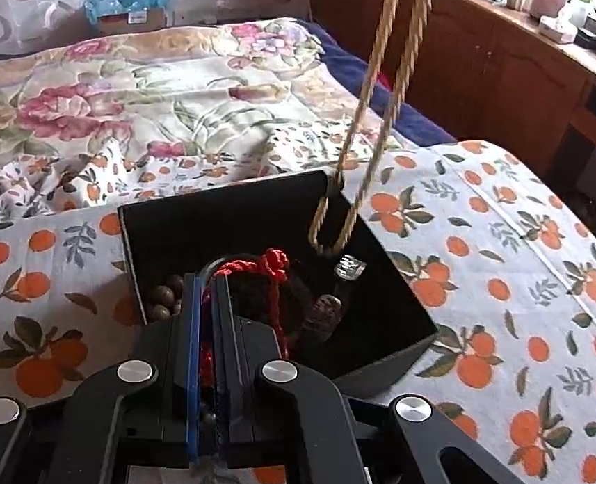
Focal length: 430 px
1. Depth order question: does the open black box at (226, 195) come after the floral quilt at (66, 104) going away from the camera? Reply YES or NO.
NO
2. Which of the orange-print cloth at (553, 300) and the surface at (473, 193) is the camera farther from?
The surface at (473, 193)
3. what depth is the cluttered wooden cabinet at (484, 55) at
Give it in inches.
51.1 inches
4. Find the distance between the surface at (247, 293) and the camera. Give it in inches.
8.8 inches
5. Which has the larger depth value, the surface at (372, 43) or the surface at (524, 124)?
The surface at (372, 43)
